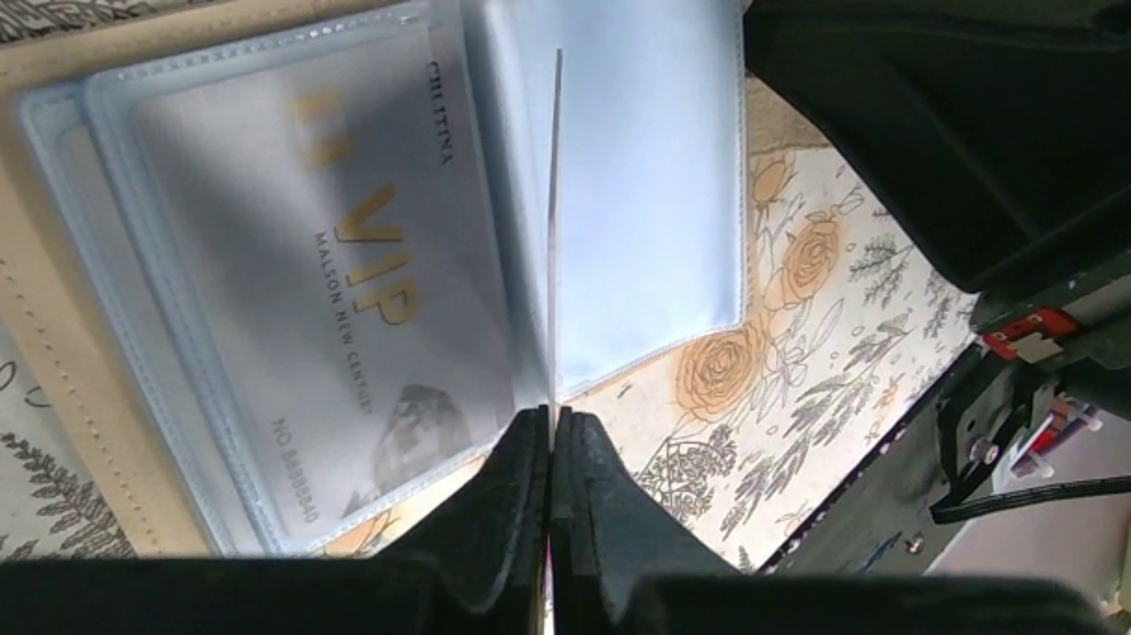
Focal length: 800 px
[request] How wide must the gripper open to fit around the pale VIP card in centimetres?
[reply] The pale VIP card measures 5.6 cm across.
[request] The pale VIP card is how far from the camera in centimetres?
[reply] The depth at the pale VIP card is 13.3 cm.
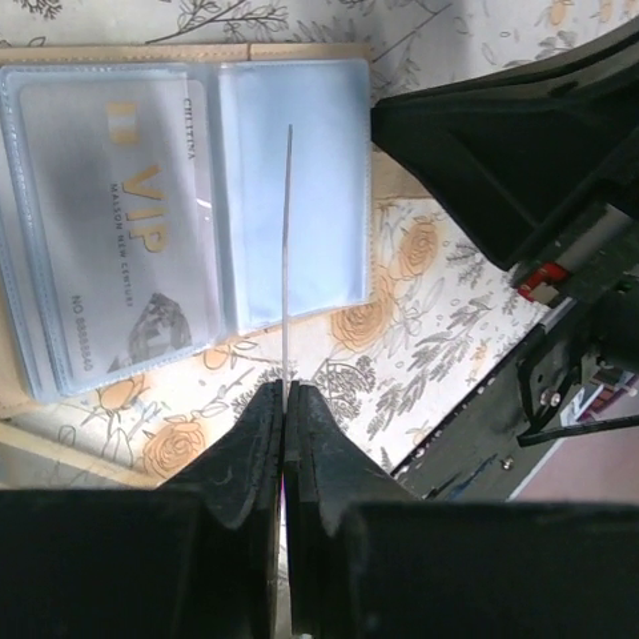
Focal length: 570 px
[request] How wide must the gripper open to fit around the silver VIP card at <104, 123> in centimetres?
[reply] The silver VIP card at <104, 123> measures 6.2 cm across.
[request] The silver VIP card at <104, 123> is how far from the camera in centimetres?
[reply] The depth at the silver VIP card at <104, 123> is 17.1 cm.
